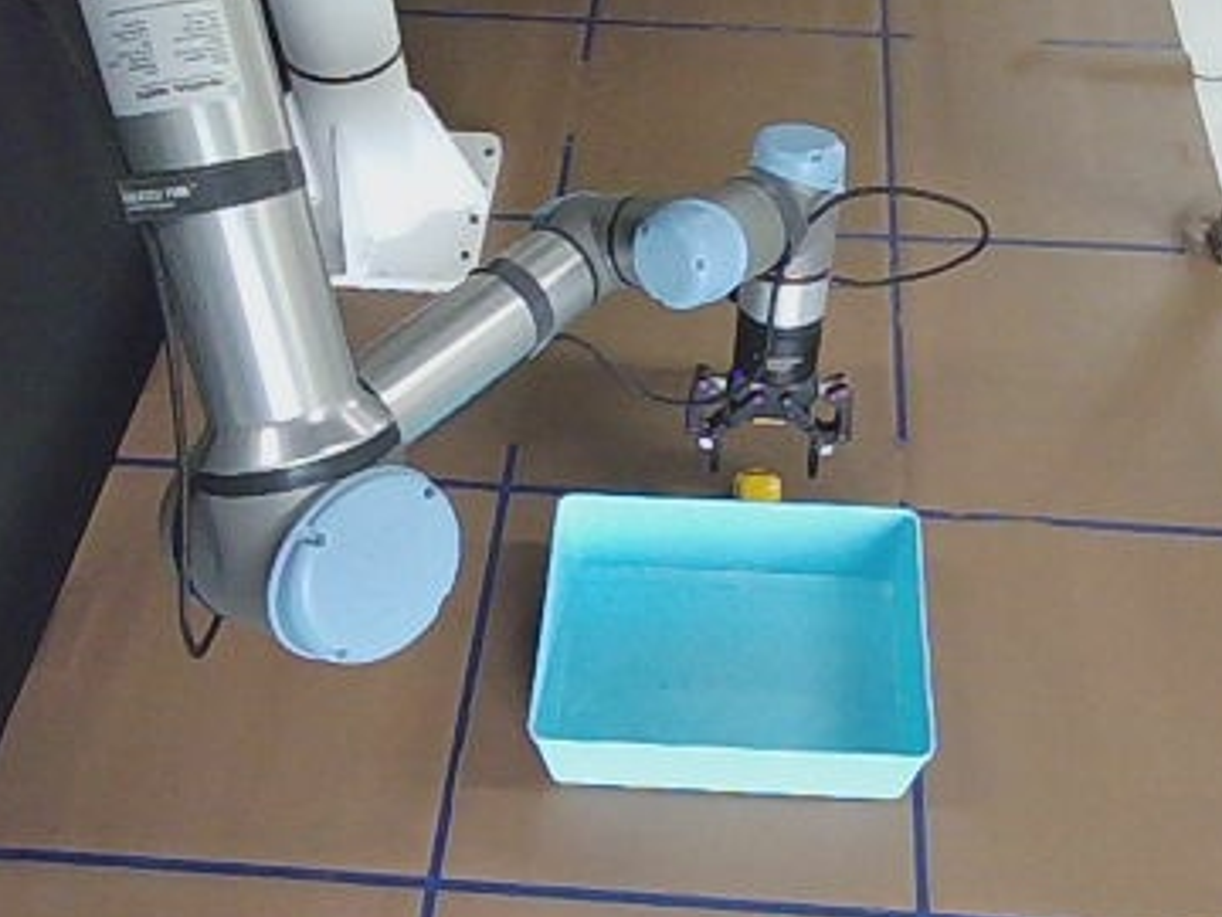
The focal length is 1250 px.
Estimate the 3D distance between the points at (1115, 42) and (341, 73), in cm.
104.0
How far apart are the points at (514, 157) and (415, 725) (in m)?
0.771
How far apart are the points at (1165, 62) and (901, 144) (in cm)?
39.8
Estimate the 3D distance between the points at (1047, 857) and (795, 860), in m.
0.208
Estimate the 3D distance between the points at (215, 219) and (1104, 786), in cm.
83.5
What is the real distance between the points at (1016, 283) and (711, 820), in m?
0.733
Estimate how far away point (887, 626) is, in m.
1.158
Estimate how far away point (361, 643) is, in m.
0.706
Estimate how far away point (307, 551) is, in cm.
66.8
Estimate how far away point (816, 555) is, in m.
1.178
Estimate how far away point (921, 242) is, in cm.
146.0
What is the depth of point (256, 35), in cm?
62.8
